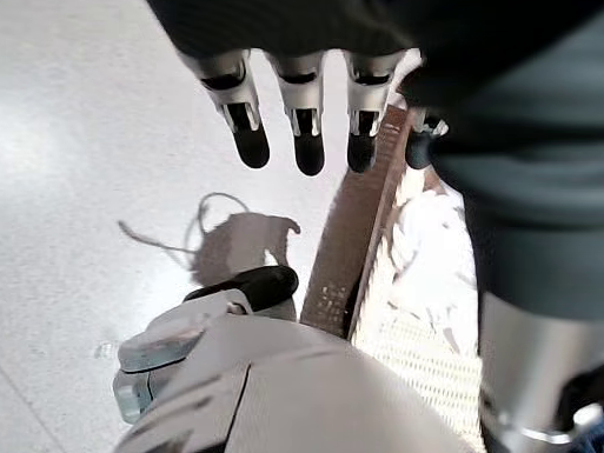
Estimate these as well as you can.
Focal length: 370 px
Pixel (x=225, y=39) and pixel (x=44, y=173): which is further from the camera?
pixel (x=44, y=173)
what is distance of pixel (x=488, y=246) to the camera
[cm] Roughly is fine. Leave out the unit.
7
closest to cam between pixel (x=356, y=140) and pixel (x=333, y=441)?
pixel (x=333, y=441)
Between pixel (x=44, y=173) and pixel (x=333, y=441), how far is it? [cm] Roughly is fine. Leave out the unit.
66
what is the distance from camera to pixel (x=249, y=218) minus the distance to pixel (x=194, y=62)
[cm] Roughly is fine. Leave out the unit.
52
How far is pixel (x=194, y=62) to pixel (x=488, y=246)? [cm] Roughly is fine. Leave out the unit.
9
